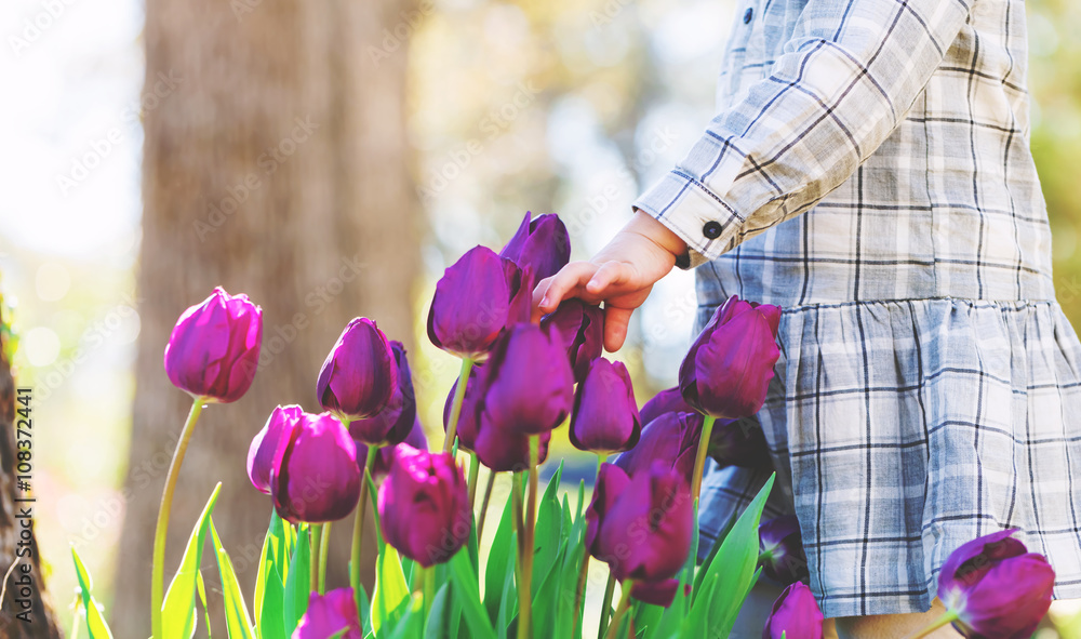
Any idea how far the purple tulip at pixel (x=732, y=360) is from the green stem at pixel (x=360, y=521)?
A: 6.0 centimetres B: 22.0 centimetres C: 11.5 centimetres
B
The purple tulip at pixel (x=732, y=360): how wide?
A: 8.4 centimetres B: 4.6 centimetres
B
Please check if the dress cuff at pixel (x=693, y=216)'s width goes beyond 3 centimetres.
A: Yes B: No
A
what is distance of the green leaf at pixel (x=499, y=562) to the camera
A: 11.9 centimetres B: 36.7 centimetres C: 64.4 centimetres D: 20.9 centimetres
C
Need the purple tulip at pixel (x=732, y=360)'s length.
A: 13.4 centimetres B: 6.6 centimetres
B
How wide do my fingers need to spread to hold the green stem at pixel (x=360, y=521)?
0.6 centimetres
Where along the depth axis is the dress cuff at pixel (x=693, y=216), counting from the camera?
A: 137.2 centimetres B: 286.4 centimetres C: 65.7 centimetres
C
